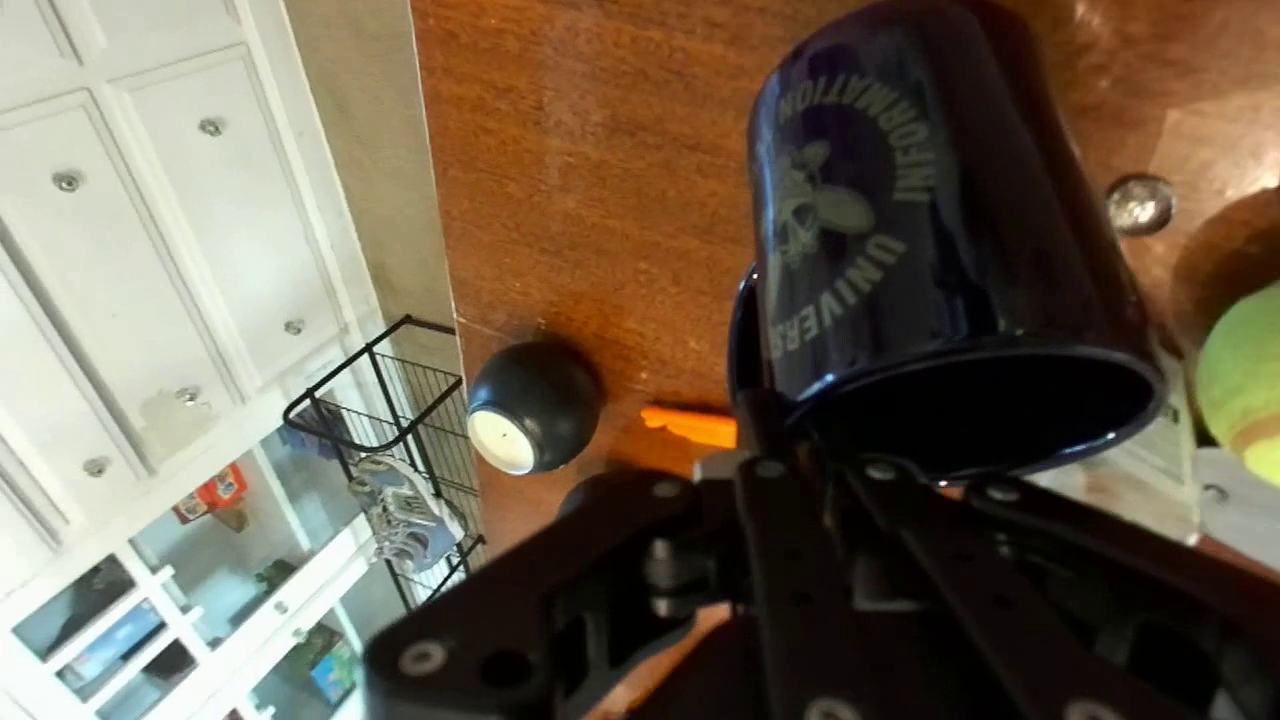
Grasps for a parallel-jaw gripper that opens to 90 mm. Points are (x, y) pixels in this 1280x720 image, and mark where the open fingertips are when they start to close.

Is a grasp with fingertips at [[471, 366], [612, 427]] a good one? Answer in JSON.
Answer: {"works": true}

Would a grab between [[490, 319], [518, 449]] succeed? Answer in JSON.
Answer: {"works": true}

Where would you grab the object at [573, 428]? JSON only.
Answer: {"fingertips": [[476, 342], [603, 458]]}

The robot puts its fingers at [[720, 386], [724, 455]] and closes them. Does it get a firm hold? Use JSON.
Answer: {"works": true}

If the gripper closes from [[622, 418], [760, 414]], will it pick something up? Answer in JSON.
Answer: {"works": false, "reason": "blocked"}

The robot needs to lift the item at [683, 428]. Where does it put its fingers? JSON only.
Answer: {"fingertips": [[685, 381], [687, 445]]}

